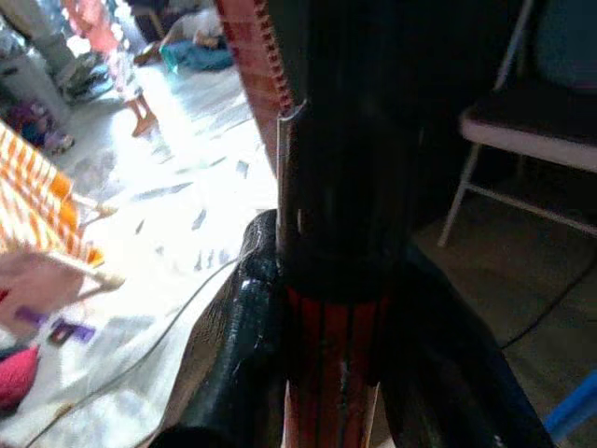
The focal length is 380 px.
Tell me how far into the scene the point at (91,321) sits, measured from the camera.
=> 121.5 cm
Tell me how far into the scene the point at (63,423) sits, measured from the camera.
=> 96.8 cm
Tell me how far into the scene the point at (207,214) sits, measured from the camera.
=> 149.6 cm
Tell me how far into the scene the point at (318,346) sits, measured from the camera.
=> 6.9 cm
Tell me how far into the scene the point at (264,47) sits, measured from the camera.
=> 70.0 cm
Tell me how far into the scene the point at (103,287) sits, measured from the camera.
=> 132.3 cm
